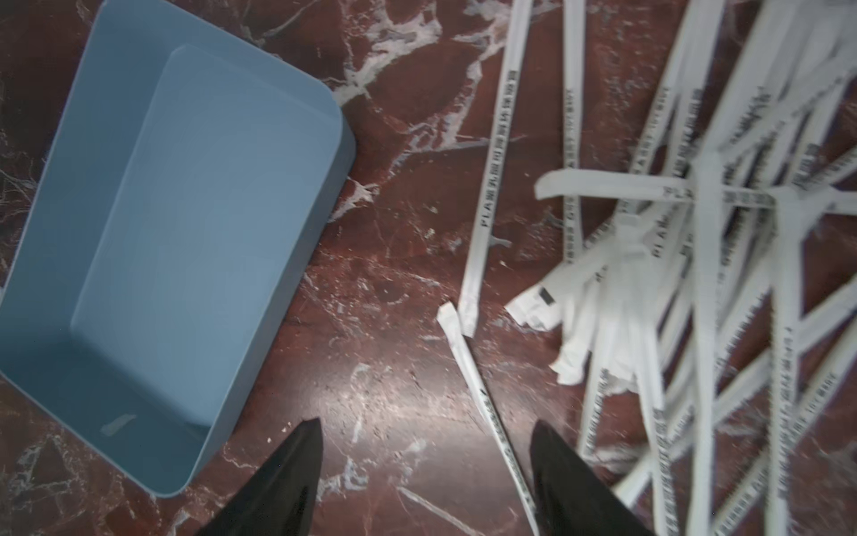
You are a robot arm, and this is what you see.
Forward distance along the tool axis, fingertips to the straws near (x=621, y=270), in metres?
Approx. 0.090 metres
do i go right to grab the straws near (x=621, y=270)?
Yep
